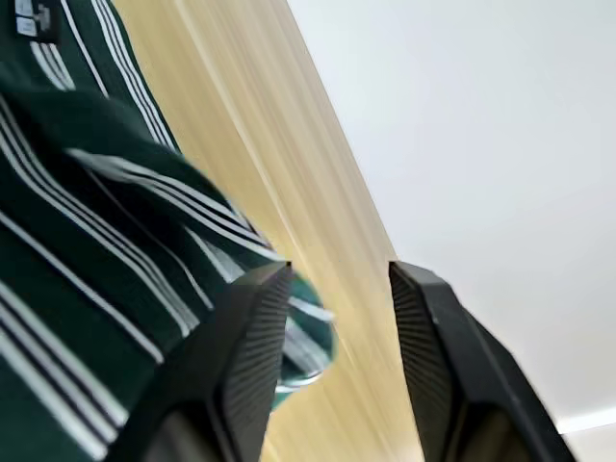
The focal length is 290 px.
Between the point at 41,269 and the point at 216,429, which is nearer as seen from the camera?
the point at 216,429

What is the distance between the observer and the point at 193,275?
13.7cm

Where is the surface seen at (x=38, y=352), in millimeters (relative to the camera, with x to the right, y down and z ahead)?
(-88, 33, 92)

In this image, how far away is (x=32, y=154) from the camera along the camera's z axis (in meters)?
0.114

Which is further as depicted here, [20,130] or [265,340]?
[20,130]

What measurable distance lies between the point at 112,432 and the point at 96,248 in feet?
0.224

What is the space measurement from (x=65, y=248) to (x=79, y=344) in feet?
0.119

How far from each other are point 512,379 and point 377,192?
492mm

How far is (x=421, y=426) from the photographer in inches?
2.80

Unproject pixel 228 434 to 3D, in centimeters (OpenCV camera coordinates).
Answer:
(-1.7, 3.7, 5.8)

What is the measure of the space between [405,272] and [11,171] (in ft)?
0.478

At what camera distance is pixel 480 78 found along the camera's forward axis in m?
0.424

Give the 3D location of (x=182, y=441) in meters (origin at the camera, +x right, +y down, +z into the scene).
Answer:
(-0.023, 0.034, 0.051)

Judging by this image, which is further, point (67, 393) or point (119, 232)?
point (119, 232)

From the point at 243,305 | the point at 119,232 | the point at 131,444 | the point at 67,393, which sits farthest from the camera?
the point at 119,232

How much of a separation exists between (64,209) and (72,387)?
2.66 inches

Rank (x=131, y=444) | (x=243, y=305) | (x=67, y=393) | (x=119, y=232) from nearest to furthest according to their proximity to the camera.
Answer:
(x=131, y=444) → (x=243, y=305) → (x=67, y=393) → (x=119, y=232)

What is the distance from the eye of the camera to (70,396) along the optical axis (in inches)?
3.72

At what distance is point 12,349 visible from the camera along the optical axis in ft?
0.286

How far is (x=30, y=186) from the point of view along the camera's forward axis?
0.111m

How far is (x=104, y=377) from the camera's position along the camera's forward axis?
10.3 centimetres

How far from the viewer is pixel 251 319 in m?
0.067

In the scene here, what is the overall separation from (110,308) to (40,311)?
0.020 meters
